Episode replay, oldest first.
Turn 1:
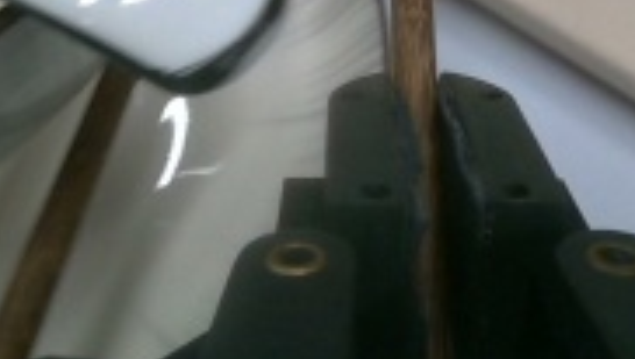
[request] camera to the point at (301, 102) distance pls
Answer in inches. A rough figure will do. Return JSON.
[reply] {"answer_in": 6}
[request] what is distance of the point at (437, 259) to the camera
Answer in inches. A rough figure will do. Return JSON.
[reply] {"answer_in": 4}
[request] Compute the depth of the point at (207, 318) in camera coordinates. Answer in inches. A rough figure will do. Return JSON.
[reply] {"answer_in": 6}
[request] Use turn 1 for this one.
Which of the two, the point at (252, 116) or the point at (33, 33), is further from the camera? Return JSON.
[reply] {"answer": "point at (252, 116)"}
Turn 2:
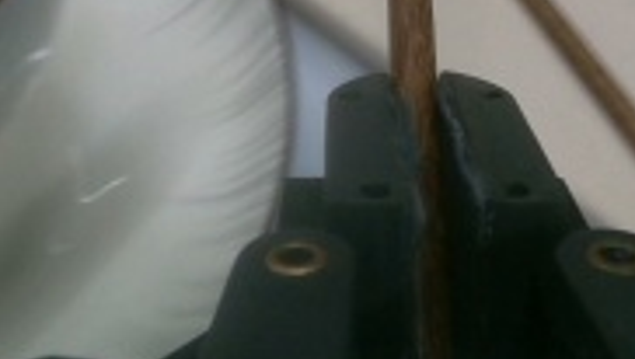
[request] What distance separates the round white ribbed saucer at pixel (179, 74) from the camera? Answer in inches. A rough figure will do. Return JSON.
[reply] {"answer_in": 7}
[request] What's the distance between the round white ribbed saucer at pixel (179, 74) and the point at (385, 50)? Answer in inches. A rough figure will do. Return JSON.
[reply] {"answer_in": 2}
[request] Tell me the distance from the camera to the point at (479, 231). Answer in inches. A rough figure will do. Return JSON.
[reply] {"answer_in": 3}
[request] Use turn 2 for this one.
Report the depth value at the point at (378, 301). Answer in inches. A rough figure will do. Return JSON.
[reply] {"answer_in": 3}
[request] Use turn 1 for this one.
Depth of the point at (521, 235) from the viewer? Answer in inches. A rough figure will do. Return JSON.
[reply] {"answer_in": 3}
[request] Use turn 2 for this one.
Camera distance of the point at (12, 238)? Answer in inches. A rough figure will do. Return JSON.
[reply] {"answer_in": 6}
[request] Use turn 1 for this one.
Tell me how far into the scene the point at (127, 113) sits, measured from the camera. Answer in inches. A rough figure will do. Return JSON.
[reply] {"answer_in": 6}
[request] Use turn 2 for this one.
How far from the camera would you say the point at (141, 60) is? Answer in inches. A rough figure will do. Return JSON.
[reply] {"answer_in": 7}
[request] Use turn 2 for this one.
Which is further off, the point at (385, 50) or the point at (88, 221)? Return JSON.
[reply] {"answer": "point at (385, 50)"}
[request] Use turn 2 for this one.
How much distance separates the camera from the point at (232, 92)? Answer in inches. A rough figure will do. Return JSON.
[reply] {"answer_in": 7}
